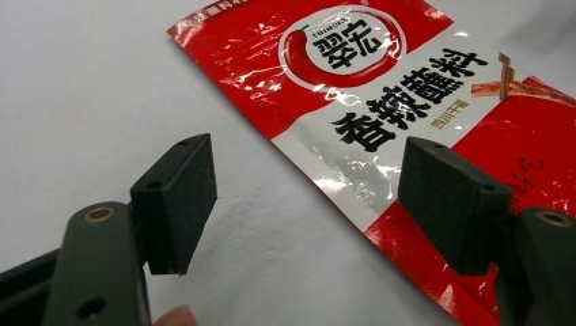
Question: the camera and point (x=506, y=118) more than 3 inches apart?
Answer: yes

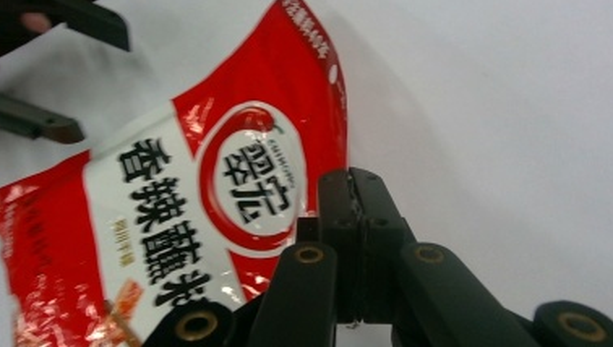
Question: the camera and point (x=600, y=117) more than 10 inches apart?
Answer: no

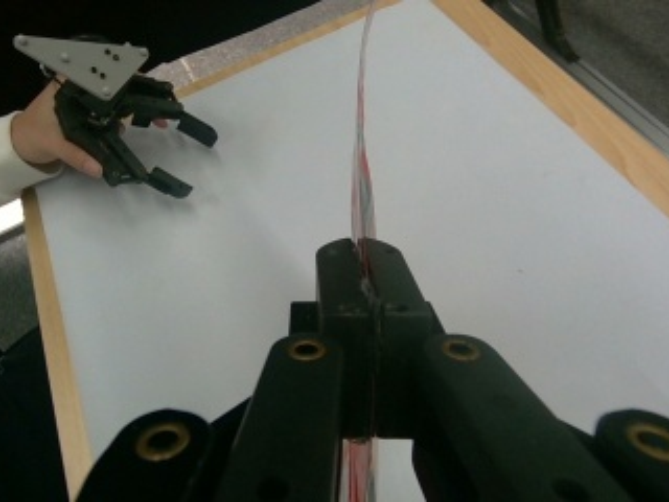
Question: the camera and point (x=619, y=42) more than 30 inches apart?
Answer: yes

